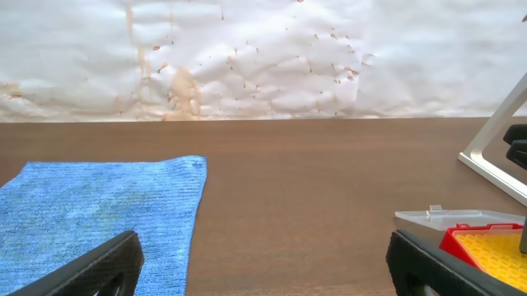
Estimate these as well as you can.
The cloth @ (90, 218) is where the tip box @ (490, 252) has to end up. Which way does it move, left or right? left
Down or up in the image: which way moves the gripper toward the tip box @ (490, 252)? down
